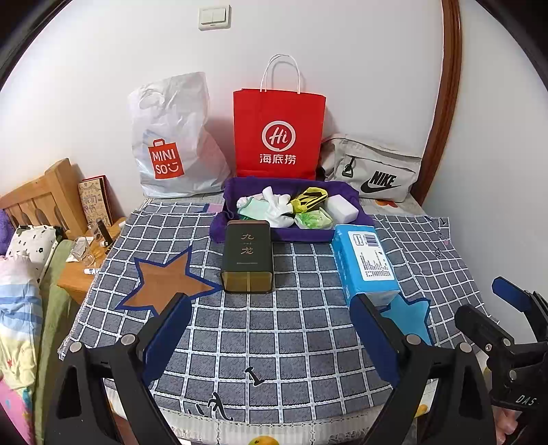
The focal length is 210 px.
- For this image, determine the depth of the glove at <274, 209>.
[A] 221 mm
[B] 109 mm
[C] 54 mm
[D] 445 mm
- [D] 445 mm
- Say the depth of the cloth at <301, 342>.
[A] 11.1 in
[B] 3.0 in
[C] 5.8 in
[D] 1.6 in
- [A] 11.1 in
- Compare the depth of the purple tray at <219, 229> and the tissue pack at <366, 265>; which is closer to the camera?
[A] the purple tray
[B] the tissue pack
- [B] the tissue pack
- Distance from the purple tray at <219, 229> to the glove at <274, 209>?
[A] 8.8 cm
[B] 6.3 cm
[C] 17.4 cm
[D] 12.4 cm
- [D] 12.4 cm
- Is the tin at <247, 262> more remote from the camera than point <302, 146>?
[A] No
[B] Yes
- [A] No
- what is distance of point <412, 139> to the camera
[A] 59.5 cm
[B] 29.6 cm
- [A] 59.5 cm
